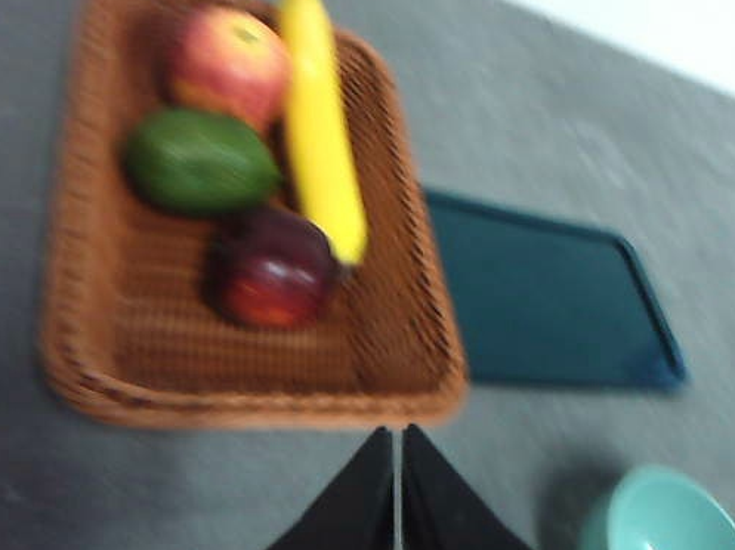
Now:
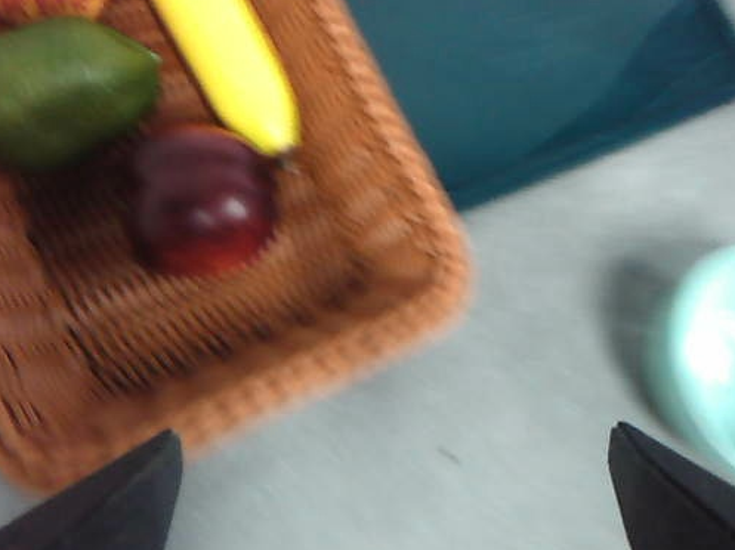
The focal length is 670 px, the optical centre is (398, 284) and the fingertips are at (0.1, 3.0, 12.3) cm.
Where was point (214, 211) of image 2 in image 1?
[295, 265]
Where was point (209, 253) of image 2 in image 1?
[271, 299]
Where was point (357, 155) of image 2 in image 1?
[397, 289]
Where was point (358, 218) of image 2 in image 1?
[378, 338]
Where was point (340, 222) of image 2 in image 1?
[359, 341]
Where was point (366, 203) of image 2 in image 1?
[390, 326]
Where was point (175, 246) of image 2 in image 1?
[251, 281]
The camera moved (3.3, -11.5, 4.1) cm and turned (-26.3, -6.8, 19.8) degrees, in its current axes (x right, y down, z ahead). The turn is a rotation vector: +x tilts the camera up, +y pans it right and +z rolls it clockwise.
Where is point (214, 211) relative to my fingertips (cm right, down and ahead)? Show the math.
Same point in image 1: (295, 265)
Lens distortion: small
Corrected for the turn = (295, 265) rotated by (26.3, 6.8, -19.8) degrees = (310, -34)
Parallax in y = -34 − 211 = -245 px
Pixels from centre = -34 − 284 = -318 px
Depth = (focal length × move down − pixels from centre × move ahead) ÷ parallax = (670 × (-11.5) − (-318) × 4.1) ÷ (-245) = (-7705 − (-1303.8)) ÷ (-245) = -6401.2 ÷ (-245) = 26.1 cm
Right of the camera = (x − centre x) × depth ÷ focal length = (214 − 398) × 26.1 ÷ 670 = -7.2 cm
Down from the camera = (y − centre y) × depth ÷ focal length = (211 − 284) × 26.1 ÷ 670 = -2.8 cm
Offset = (right, down, depth) − fingertips = (-7.2, -2.8, 26.1) − (0.1, 3.0, 12.3) = (-7.3, -5.8, 13.8) cm
Is that point where the fingertips would close? no
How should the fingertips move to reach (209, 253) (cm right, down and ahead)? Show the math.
Same point in image 1: (271, 299)
Lens distortion: small
Corrected for the turn = (271, 299) rotated by (26.3, 6.8, -19.8) degrees = (302, 14)
Parallax in y = 14 − 253 = -239 px
Pixels from centre = 14 − 284 = -270 px
Depth = (focal length × move down − pixels from centre × move ahead) ÷ parallax = (670 × (-11.5) − (-270) × 4.1) ÷ (-239) = (-7705 − (-1107)) ÷ (-239) = -6598 ÷ (-239) = 27.6 cm
Right of the camera = (x − centre x) × depth ÷ focal length = (209 − 398) × 27.6 ÷ 670 = -7.8 cm
Down from the camera = (y − centre y) × depth ÷ focal length = (253 − 284) × 27.6 ÷ 670 = -1.3 cm
Offset = (right, down, depth) − fingertips = (-7.8, -1.3, 27.6) − (0.1, 3.0, 12.3) = (-7.9, -4.3, 15.3) cm
Is that point where the fingertips would close? no
